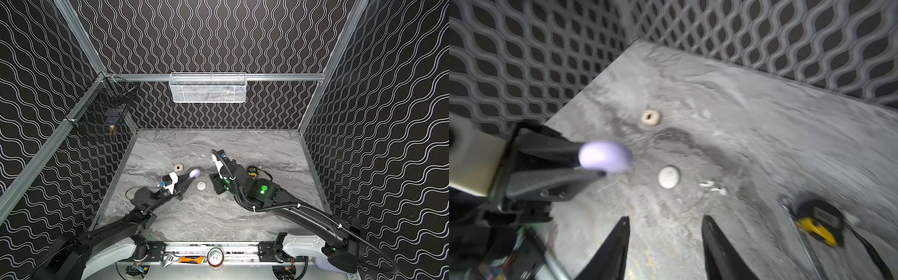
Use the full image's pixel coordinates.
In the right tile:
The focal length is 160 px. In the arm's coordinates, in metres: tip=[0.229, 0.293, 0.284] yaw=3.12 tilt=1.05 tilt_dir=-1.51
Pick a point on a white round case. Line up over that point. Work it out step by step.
White round case: pixel (668, 177)
Spot straight below the gripper: (683, 239)
Gap right in the image: about -0.025 m
Gap up in the image: about 0.118 m
Image right, in the arm's axes = (cos(yaw), sin(yaw)) = (cos(3.12), sin(3.12)) = (-1.000, 0.022)
Image up, in the arm's axes = (-sin(yaw), cos(yaw)) = (-0.022, -1.000)
Move = gap right * image right + gap up * image up = -0.025 * (-1.000, 0.022) + 0.118 * (-0.022, -1.000) = (0.022, -0.119) m
Goal = tip + move = (0.229, 0.293) + (0.022, -0.119) = (0.251, 0.174) m
Distance to move = sqrt(0.022^2 + (-0.119)^2) = 0.121 m
Already lined up (within 0.02 m)? 0.121 >= 0.02, so no
